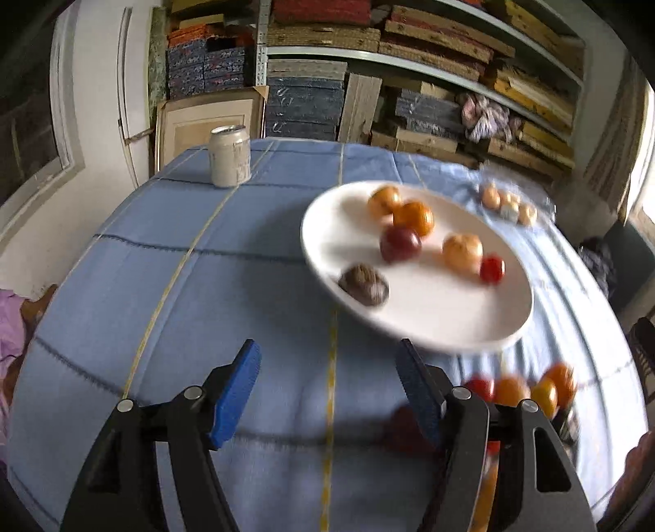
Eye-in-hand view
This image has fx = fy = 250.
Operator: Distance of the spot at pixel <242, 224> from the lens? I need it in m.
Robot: 0.28 m
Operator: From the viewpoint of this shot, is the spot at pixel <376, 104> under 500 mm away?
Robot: no
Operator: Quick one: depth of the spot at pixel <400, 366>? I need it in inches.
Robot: 4 in
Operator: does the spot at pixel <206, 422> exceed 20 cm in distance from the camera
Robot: no
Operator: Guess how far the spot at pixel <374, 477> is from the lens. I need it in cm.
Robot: 12 cm
